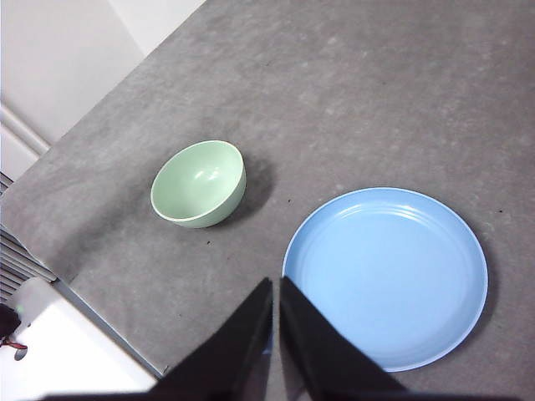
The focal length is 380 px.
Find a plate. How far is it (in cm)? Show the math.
Position in the image: (389, 263)
Edge pixels: (328, 203), (463, 338)
Size in the image = sqrt((463 - 328)^2 + (338 - 203)^2) = 191 px
True size: about 19.4 cm
Distance from the camera = focal length * true size / size in the image = 380 * 19.4 / 191 = 38.6 cm
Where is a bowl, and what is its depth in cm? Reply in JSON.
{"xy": [197, 188], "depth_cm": 56.8}
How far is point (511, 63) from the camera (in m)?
0.51
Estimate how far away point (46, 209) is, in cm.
65.4
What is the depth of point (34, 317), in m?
0.52
